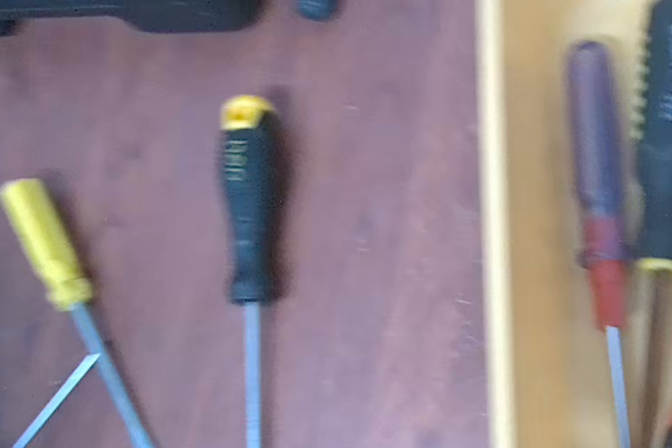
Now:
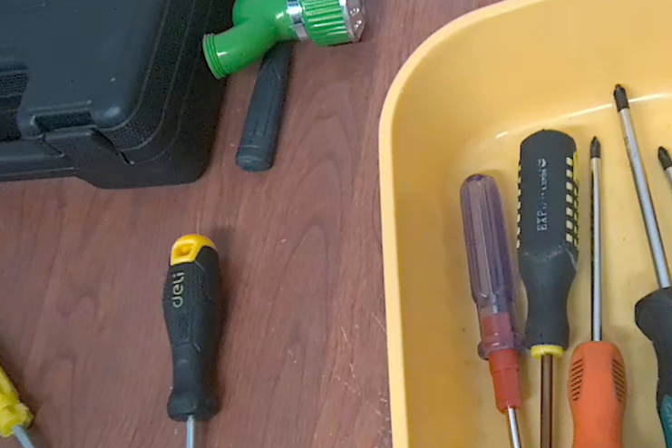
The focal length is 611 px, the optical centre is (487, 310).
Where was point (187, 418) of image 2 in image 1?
[248, 304]
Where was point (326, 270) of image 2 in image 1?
[399, 146]
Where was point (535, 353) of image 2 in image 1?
[645, 266]
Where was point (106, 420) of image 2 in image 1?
[162, 295]
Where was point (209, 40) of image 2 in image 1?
out of view
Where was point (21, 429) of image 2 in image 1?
[80, 305]
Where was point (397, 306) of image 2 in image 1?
[501, 208]
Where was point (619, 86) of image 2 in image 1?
out of view
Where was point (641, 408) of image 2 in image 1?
out of view
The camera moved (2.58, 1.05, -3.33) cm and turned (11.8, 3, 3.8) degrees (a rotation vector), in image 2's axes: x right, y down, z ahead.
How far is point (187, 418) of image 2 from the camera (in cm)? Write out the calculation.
Same point in image 1: (248, 304)
Lens distortion: small, but non-square pixels can throw off triangulation
Depth ≈ 28.5 cm
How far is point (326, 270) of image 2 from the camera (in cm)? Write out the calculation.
Same point in image 1: (399, 146)
Lens distortion: small, but non-square pixels can throw off triangulation
Depth ≈ 30.9 cm
